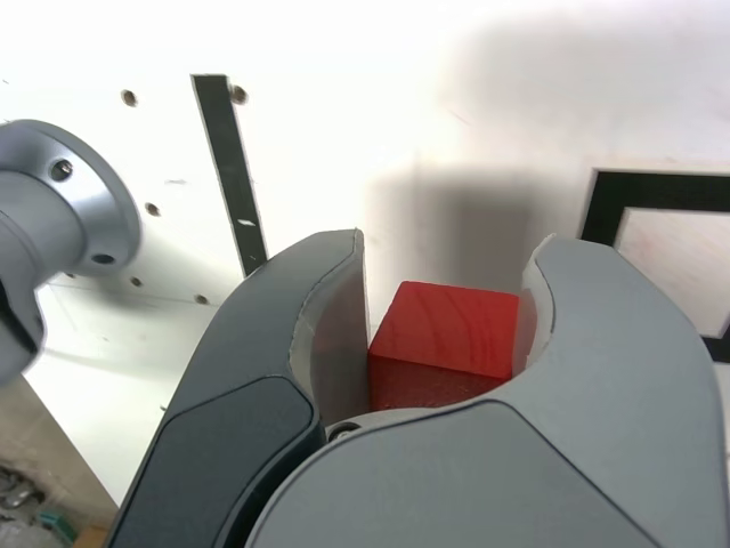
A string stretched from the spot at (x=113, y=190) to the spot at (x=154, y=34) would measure 9.5 cm.
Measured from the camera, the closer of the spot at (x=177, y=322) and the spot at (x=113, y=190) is the spot at (x=113, y=190).
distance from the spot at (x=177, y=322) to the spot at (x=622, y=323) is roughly 31.6 cm
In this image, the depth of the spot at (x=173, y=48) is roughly 21.2 cm.
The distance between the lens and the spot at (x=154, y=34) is 21.0 cm.
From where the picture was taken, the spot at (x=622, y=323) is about 7.5 cm away.
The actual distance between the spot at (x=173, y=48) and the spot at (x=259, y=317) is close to 18.4 cm.
